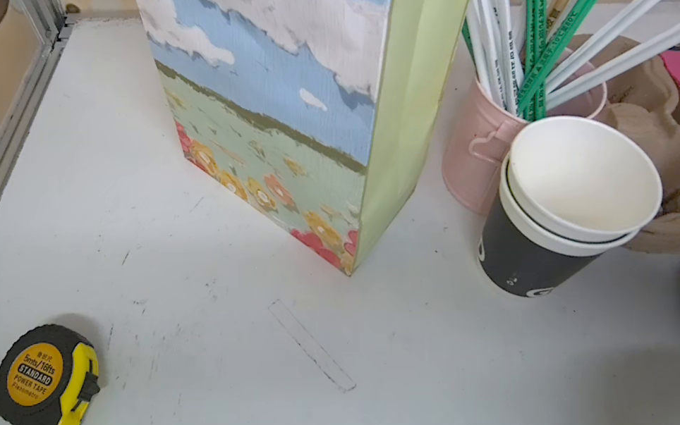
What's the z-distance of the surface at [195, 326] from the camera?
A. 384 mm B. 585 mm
A
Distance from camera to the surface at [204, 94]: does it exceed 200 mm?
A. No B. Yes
B
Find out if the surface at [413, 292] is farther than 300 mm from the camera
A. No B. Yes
B
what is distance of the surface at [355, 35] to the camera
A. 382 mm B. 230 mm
B
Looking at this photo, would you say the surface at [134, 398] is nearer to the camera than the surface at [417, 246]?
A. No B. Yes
B
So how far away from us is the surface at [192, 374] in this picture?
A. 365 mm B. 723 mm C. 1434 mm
A
